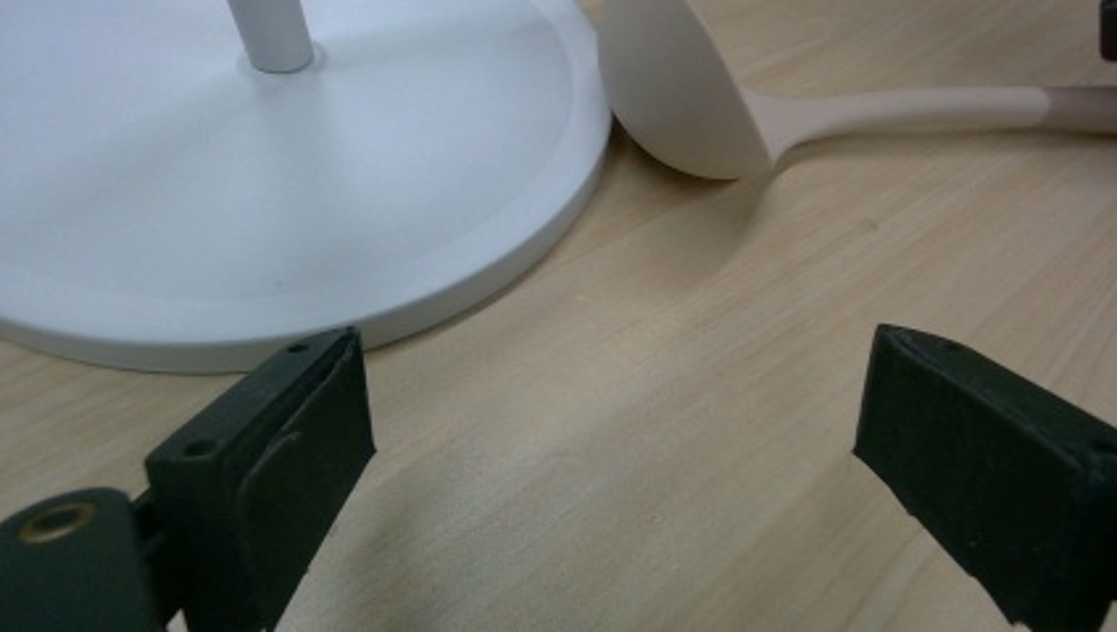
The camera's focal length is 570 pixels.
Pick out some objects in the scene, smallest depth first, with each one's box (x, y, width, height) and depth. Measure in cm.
1. white paper towel holder: [0, 0, 611, 371]; 14.3 cm
2. beige ladle: [598, 0, 519, 179]; 14.3 cm

